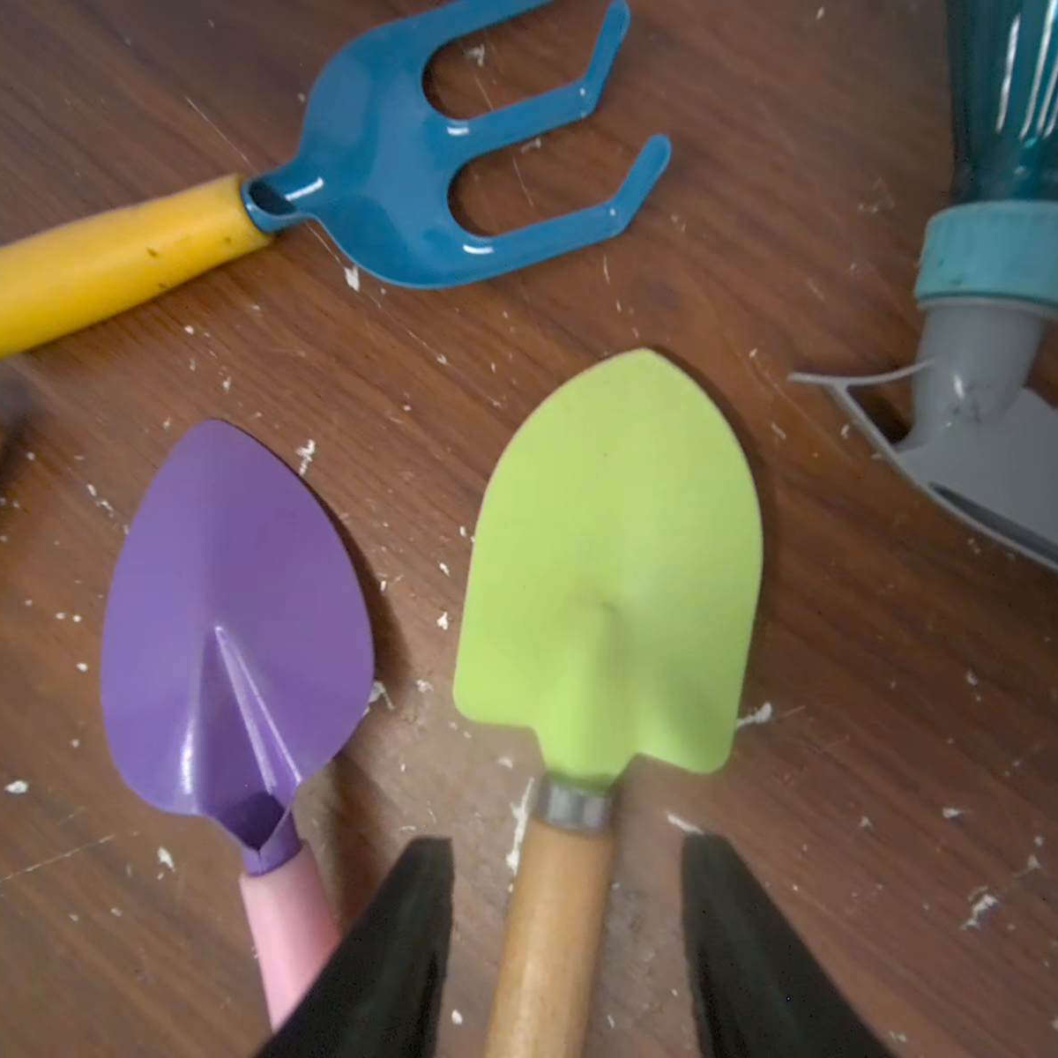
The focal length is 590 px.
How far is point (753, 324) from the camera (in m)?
0.16
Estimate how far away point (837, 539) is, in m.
0.16
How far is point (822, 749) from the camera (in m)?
0.15
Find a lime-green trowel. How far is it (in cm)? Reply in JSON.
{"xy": [609, 569], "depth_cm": 16.4}
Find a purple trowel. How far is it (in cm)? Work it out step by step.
Pixel: (233, 622)
Opposite edges: (103, 705), (348, 737)
Size in pixels = sqrt((348 - 103)**2 + (737 - 705)**2) = 247 px
True size ~ 7.1 cm
Depth = focal length * true size / size in pixels = 590 * 7.1 / 247 = 17.0 cm
